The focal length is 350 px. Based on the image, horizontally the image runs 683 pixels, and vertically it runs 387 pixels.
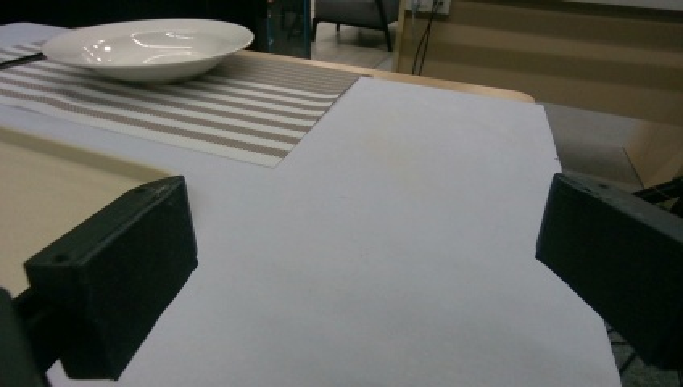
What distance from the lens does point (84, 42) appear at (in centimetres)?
39.5

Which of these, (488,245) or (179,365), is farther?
(488,245)

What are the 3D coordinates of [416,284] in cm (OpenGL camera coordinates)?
(3.7, -4.5, -17.2)

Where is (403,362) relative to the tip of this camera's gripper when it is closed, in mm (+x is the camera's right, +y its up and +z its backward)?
(16, -61, -28)

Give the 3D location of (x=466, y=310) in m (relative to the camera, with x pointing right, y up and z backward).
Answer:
(0.058, -0.054, -0.161)

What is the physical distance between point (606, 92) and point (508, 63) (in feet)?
1.252

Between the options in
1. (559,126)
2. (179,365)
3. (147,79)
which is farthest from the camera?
(559,126)

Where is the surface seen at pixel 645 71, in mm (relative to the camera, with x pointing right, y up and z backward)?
(1103, 440, -1262)

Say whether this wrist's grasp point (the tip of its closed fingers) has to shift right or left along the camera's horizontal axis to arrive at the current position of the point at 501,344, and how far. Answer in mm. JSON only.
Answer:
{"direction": "right", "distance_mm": 60}

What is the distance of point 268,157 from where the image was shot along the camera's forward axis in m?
0.260

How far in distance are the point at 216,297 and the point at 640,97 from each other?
1.700 metres

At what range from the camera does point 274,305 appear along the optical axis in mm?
159

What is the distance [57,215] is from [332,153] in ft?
0.571

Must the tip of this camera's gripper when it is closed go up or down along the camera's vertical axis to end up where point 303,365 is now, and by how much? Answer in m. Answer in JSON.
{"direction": "down", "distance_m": 0.062}

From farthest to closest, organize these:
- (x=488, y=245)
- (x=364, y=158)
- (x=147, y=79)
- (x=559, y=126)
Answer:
(x=559, y=126)
(x=147, y=79)
(x=364, y=158)
(x=488, y=245)

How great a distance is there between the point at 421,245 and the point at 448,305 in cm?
3.8

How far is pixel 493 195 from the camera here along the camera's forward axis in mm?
232

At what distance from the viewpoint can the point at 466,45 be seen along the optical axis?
4.622 feet

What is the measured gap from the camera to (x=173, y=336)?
0.477 ft

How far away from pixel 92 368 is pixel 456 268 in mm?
159

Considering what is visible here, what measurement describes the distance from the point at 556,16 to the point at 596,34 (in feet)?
0.507

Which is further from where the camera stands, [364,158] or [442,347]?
[364,158]

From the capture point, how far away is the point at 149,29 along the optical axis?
0.455m

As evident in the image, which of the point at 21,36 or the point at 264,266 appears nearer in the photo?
the point at 264,266

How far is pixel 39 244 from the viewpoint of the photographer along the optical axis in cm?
17.6

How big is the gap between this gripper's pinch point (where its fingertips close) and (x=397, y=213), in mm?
105

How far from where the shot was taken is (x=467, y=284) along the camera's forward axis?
6.80 inches
